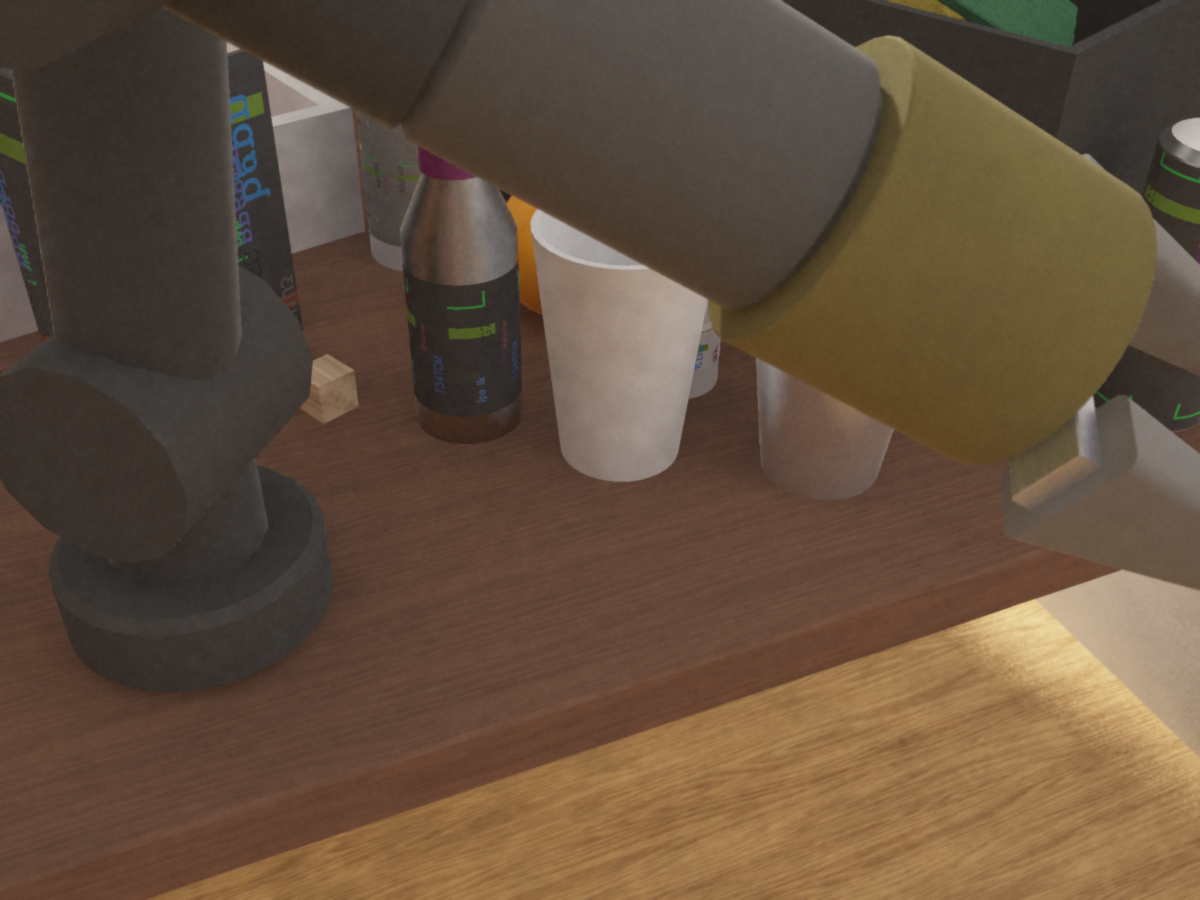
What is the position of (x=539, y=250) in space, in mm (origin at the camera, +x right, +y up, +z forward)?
(-24, 78, 485)

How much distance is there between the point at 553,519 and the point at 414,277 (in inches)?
4.58

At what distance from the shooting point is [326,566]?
46.4 centimetres

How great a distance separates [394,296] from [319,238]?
78mm

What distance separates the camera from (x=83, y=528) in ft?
1.33

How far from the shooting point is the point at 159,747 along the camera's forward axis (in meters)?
0.42

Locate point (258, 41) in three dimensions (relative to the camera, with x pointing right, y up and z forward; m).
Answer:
(-0.059, 0.071, 0.217)

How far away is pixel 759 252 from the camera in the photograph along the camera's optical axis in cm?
23.4

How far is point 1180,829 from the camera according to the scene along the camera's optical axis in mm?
1179

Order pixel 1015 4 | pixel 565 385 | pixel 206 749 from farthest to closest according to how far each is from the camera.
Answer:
pixel 1015 4, pixel 565 385, pixel 206 749

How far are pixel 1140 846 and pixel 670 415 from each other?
34.80 inches

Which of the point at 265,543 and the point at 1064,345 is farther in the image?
the point at 265,543

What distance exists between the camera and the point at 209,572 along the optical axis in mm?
433

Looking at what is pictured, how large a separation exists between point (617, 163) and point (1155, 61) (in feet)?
1.40

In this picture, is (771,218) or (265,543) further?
(265,543)

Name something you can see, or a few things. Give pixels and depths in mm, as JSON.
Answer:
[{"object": "cup", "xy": [614, 353], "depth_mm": 493}]

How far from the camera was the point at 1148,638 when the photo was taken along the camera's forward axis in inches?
50.26

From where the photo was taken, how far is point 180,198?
35.0 cm
